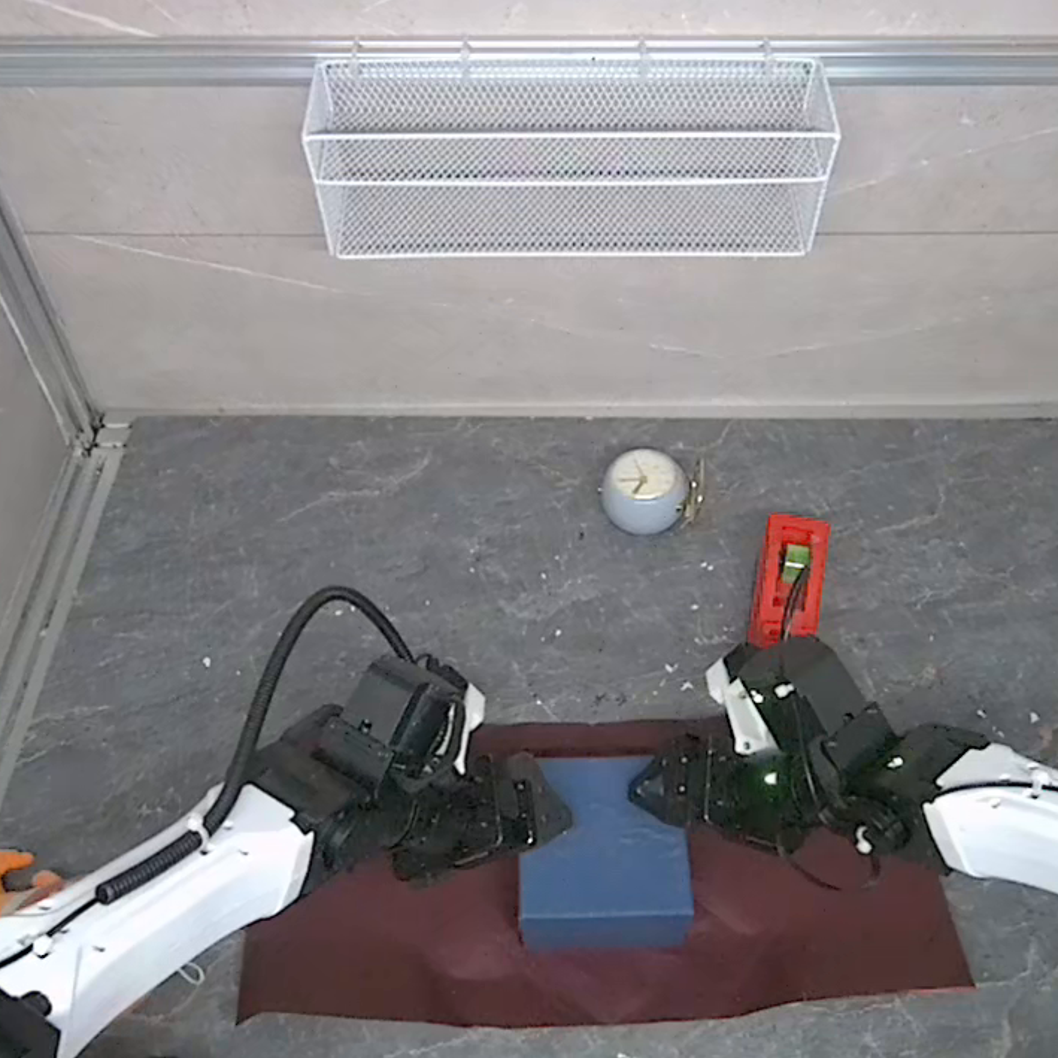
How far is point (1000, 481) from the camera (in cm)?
118.0
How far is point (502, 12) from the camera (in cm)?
90.7
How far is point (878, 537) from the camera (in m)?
1.126
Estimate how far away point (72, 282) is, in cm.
112.5
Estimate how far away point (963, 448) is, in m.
1.205
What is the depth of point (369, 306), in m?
1.153
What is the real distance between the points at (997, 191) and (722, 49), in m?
0.320
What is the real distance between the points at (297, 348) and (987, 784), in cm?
85.2
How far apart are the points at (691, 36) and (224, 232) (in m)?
0.485
